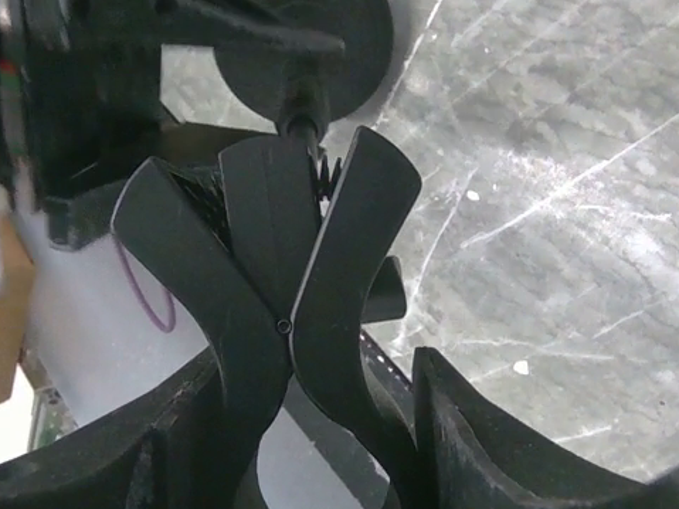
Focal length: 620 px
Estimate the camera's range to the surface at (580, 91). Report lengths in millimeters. I'd estimate 316 millimeters.
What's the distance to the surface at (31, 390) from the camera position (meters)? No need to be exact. I'd say 0.93 meters.
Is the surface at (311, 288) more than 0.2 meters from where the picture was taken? Nope
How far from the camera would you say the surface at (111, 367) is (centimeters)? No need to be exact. 74 centimeters, roughly.
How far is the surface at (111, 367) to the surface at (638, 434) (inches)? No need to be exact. They're about 24 inches apart.
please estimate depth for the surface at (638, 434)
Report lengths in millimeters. Approximately 322 millimeters.
